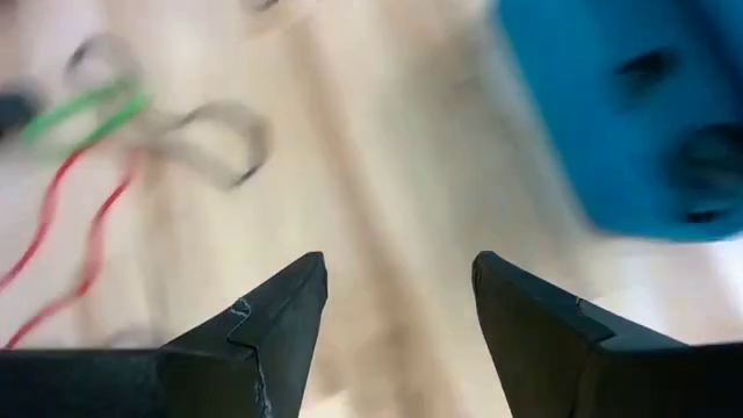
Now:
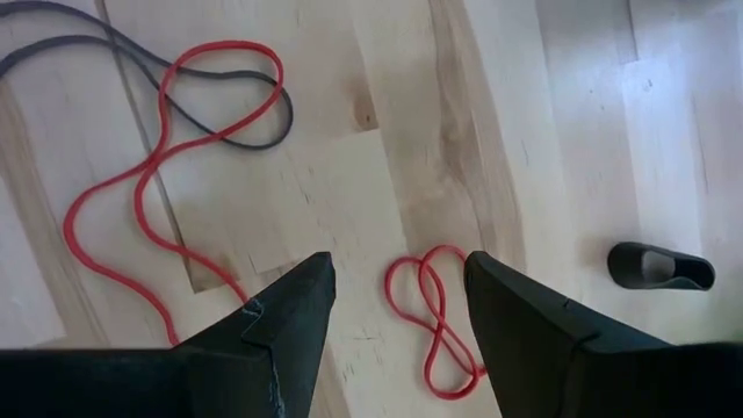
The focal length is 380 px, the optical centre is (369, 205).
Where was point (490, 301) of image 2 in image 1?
on the gripper
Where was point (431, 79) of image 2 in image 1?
[384, 347]
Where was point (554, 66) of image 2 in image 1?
hidden
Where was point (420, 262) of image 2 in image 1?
out of view
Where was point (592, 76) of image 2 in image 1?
hidden
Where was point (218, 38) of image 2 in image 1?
hidden
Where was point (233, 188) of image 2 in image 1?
out of view
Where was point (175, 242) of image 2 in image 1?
out of view
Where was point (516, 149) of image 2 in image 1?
[472, 398]
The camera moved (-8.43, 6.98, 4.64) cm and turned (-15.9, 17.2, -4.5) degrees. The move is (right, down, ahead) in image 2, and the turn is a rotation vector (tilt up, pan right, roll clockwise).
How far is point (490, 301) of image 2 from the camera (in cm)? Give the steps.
In image 1: it moves with the camera, so can't triangulate
Estimated depth ~ 8.8 cm
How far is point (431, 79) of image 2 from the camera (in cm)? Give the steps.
In image 1: (384, 347)
Lens distortion: small
Corrected for the turn = (384, 347) rotated by (15.9, -17.2, 4.5) degrees = (263, 234)
Disparity in x = 263 - 431 = -168 px
Pixels from centre = 263 - 369 = -106 px
Depth = (focal length * move right - pixels from centre * move ahead) / disparity = (380 * (-8.43) - (-106) * 4.64) / (-168) = (-3203.4 - (-491.84)) / (-168) = -2711.56 / (-168) = 16.1 cm
